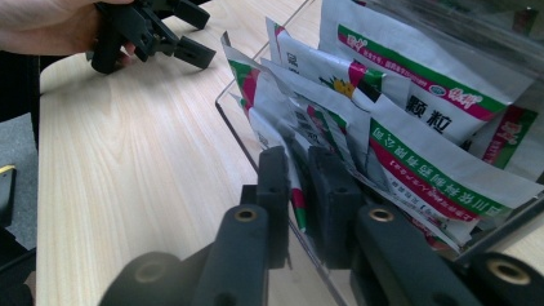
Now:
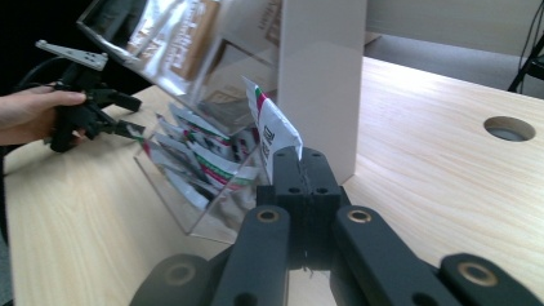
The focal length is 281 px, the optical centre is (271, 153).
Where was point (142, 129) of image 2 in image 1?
[212, 54]
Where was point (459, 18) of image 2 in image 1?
out of view
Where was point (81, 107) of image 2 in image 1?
[132, 10]
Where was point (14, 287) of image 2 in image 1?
[39, 262]
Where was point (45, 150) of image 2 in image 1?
[88, 68]
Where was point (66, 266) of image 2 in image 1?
[104, 248]
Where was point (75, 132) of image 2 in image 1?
[123, 47]
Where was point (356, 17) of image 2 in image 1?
out of view
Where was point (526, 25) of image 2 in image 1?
out of view
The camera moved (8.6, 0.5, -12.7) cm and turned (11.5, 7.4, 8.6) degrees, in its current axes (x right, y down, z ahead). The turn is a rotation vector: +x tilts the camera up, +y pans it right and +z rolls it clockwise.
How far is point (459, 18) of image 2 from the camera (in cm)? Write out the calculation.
In image 1: out of view, so can't triangulate
Depth by eye ≈ 184.4 cm
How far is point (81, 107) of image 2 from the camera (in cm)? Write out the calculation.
In image 1: (132, 10)
Lens distortion: small
With the camera's turn undone = (132, 10) rotated by (-11.5, -7.4, -8.6) degrees = (80, 91)
Parallax in y = 91 - 107 = -16 px
Pixels from centre = 91 - 153 = -62 px
Depth = (focal length · move down - pixels from centre · move ahead) / parallax = (281 · 0.5 - (-62) · (-12.7)) / (-16) = (140.5 - 787.4) / (-16) = -646.9 / (-16) = 40.4 cm
